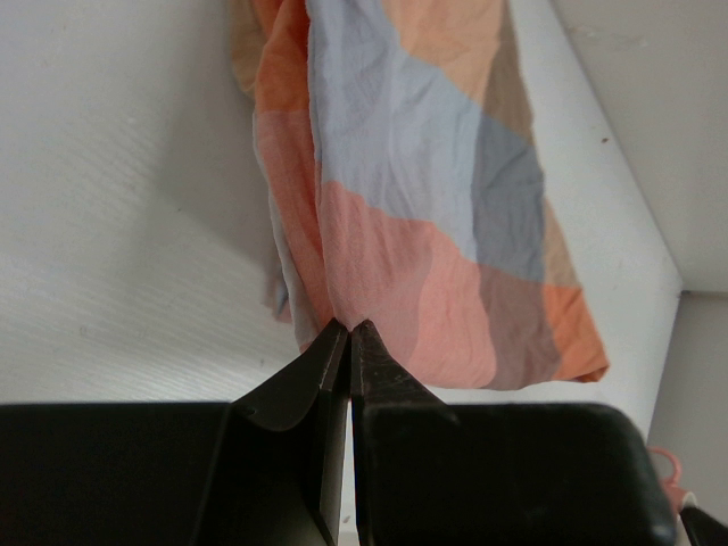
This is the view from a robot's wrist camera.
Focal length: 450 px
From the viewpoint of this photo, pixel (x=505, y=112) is 319 mm away.
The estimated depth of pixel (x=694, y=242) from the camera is 663 mm.
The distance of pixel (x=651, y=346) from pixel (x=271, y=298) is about 649 mm.
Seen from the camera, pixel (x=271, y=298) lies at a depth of 247 mm.
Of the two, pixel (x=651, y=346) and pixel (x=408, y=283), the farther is pixel (x=651, y=346).
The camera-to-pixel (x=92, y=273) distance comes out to 191 mm.
